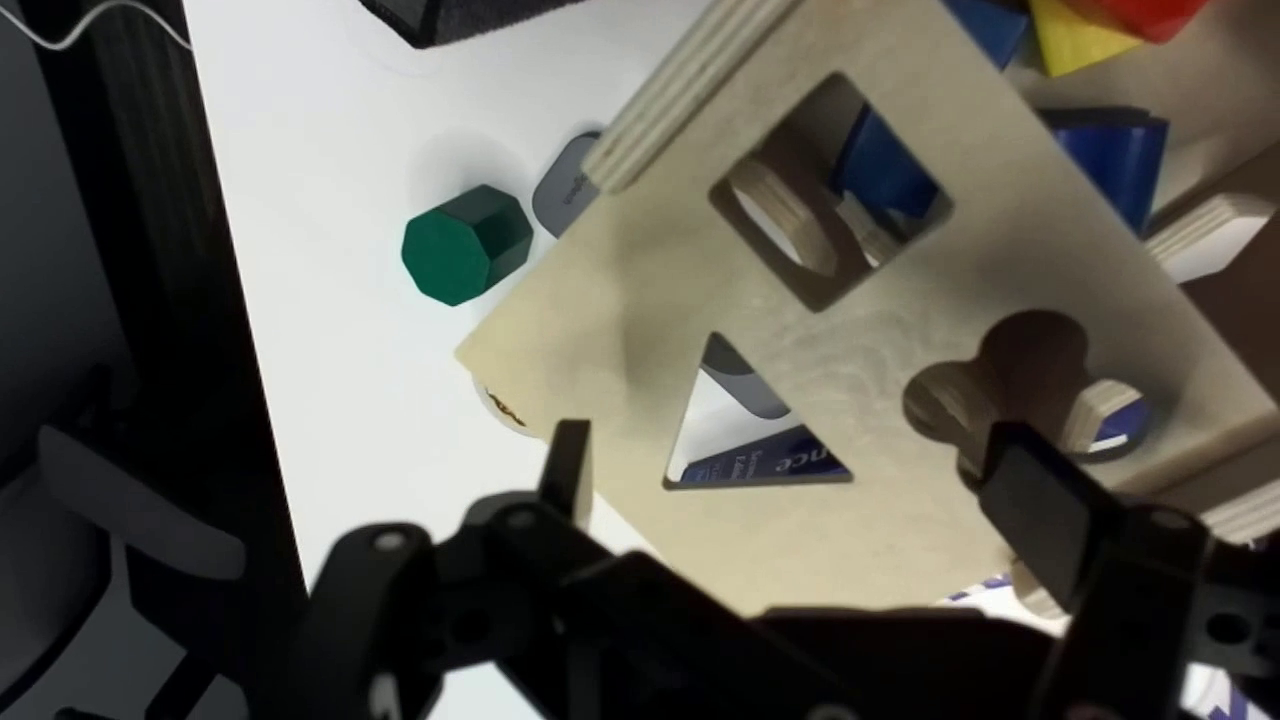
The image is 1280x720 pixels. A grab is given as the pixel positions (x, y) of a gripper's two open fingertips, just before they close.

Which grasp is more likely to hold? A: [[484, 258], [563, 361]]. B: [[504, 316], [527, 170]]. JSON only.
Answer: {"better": "B", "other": "finger_hits_object"}

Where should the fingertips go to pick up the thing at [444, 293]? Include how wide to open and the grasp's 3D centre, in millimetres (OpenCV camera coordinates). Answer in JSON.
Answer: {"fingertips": [[440, 173], [521, 294]], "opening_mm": 60, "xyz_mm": [-70, -54, 312]}

